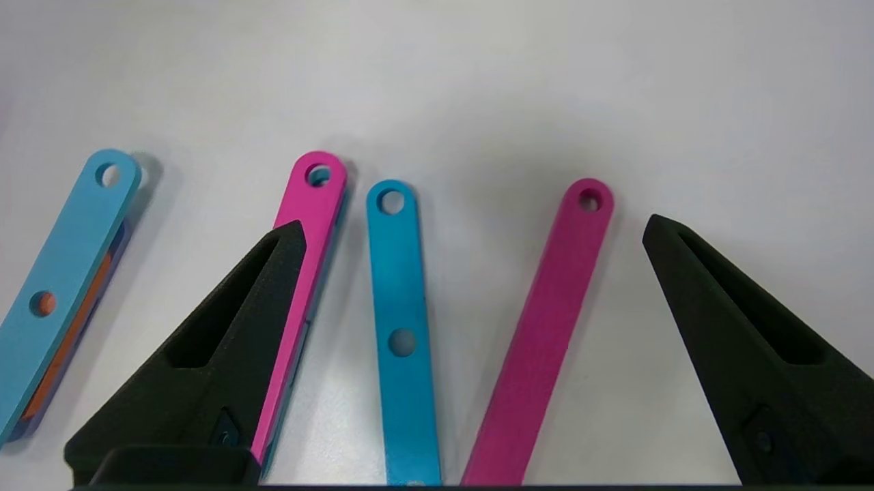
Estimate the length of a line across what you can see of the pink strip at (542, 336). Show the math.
Physical size ≈ 1.9 cm
Endpoints: (516, 327), (568, 345)
Apparent size = √((568 − 516)² + (345 − 327)²) = 55 px
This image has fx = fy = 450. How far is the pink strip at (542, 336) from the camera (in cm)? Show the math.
Distance from the camera = focal length × physical size / apparent size = 450 × 1.9 / 55 = 15.5 cm
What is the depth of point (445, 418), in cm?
15.5
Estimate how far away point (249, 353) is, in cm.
9.0
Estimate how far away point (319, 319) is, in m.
0.162
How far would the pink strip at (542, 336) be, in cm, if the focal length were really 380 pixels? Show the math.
Distance from the camera = focal length × physical size / apparent size = 380 × 1.9 / 55 = 13.1 cm
